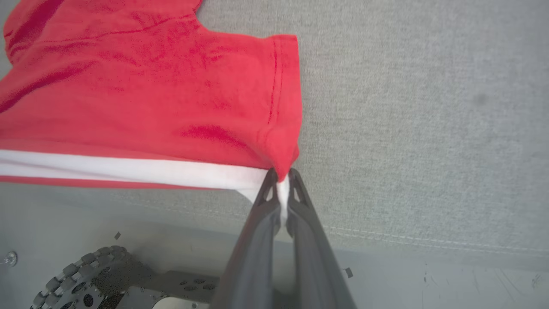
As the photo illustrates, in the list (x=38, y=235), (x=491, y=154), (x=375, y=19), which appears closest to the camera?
(x=491, y=154)

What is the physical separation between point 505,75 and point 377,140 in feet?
0.36

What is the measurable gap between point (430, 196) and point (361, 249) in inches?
2.62

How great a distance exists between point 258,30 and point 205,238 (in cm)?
19.5

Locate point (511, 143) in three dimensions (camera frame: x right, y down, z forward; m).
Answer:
(0.174, -0.007, 0.149)

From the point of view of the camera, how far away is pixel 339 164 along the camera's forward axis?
0.564ft

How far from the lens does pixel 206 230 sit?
7.57 inches

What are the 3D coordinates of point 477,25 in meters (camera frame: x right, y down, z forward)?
(0.163, -0.103, 0.163)

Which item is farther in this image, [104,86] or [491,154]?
[104,86]

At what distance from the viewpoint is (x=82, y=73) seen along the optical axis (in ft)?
0.65

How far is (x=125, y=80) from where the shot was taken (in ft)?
0.63

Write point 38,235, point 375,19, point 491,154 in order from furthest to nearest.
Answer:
point 38,235 → point 375,19 → point 491,154

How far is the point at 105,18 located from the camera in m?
0.20

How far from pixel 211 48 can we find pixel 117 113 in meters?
0.10

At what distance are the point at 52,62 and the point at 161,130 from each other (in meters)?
0.14

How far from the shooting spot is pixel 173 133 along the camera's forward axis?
17.9 cm

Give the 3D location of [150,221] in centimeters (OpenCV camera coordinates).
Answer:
(-11.9, 6.5, 20.2)

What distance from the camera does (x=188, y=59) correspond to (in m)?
0.19

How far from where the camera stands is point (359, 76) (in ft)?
0.56

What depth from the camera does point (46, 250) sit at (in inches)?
9.44

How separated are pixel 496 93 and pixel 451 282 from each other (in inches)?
5.77

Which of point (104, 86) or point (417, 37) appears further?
point (104, 86)

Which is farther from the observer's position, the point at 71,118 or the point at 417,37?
the point at 71,118
